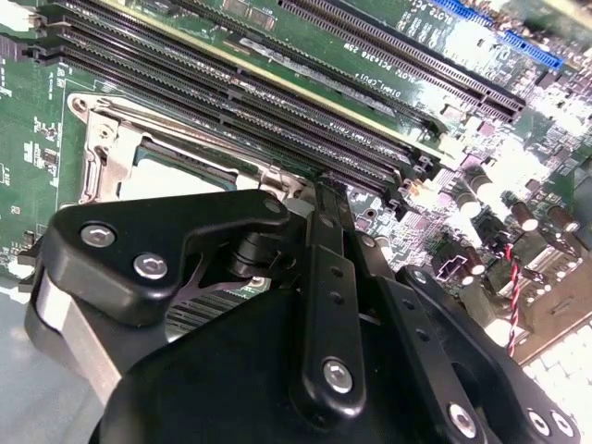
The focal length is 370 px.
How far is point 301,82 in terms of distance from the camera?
0.129m

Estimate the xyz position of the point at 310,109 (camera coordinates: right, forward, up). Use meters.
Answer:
(0.006, 0.135, 0.040)

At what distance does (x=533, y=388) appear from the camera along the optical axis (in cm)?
9.0

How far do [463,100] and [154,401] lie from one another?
12.3 cm

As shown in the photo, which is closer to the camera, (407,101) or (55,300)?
(55,300)

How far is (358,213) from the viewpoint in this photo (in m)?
0.163

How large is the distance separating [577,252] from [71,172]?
8.63 inches

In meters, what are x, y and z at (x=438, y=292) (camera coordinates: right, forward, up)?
(0.046, 0.117, -0.024)

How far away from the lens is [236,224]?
0.101 meters

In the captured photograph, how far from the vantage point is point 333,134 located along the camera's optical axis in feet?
0.458

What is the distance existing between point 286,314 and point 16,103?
0.141m

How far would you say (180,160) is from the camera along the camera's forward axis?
14.8 centimetres

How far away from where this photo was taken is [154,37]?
0.404ft

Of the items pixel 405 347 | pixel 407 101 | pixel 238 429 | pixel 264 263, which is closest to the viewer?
pixel 238 429

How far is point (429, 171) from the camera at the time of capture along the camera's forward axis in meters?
0.133

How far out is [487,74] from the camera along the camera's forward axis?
0.414 feet

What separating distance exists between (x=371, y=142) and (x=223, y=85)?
59mm

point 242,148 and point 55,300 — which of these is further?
point 242,148

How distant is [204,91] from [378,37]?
0.063 m

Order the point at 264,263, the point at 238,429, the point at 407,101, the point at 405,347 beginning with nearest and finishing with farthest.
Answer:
the point at 238,429 < the point at 405,347 < the point at 264,263 < the point at 407,101

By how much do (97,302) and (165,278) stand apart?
13 millimetres

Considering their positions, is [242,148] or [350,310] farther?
[242,148]

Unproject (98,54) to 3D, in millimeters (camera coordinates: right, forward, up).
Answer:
(-70, 128, 58)
